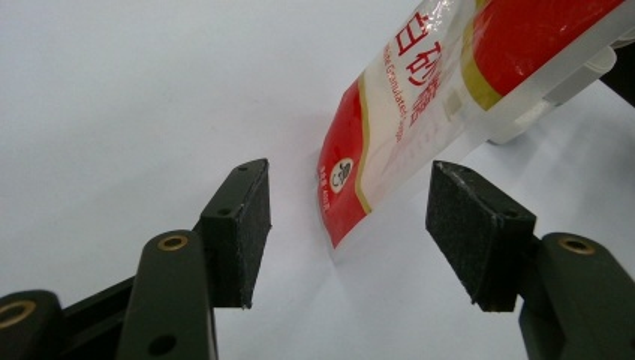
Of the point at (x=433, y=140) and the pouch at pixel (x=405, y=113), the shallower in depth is the point at (x=433, y=140).
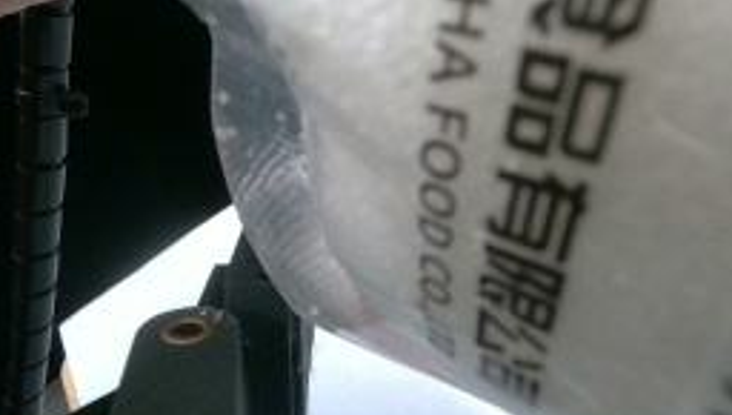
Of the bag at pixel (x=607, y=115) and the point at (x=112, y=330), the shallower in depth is the bag at pixel (x=607, y=115).
